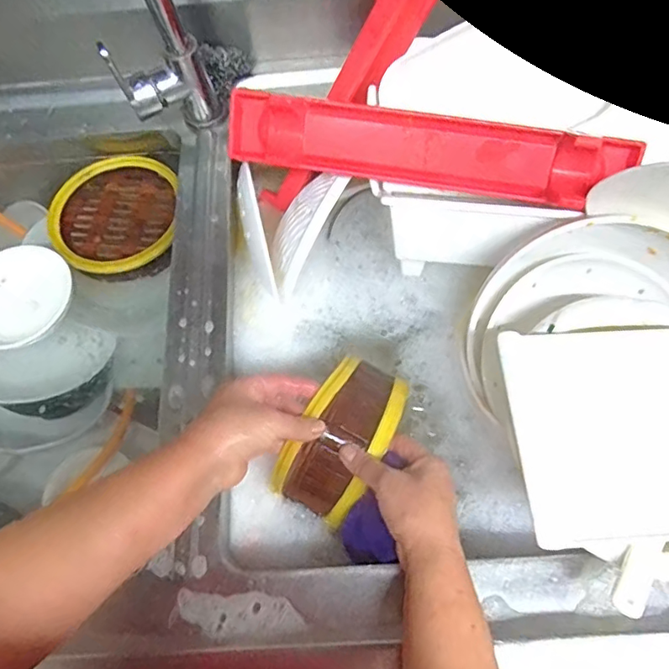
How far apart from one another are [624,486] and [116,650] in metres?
0.431

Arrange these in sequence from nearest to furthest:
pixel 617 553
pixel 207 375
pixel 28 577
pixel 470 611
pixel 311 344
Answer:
pixel 28 577 → pixel 470 611 → pixel 617 553 → pixel 207 375 → pixel 311 344

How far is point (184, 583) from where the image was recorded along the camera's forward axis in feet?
1.499

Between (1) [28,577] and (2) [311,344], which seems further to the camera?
(2) [311,344]

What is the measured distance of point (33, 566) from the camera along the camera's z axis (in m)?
0.329

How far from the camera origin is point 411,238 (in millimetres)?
577

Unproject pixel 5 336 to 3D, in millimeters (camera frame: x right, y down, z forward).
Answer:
(-374, 2, 615)

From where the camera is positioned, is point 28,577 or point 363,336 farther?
point 363,336

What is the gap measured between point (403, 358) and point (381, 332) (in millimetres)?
38

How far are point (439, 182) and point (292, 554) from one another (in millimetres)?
392

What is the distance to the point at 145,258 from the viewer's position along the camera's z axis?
2.102 feet

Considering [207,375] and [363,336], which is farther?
[363,336]

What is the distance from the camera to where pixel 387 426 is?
48.9 cm

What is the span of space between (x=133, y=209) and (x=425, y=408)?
430mm

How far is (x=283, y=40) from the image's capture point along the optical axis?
0.655 meters

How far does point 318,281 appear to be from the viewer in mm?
628

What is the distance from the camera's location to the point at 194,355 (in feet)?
1.768

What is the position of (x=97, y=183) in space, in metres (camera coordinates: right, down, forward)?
(-0.305, -0.194, 0.696)

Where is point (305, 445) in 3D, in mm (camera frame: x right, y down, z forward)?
(-26, 99, 484)

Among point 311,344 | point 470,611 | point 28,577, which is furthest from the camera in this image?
point 311,344

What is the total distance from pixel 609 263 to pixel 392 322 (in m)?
0.228

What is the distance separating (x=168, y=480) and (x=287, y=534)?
163 mm

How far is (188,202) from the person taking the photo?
0.614 meters
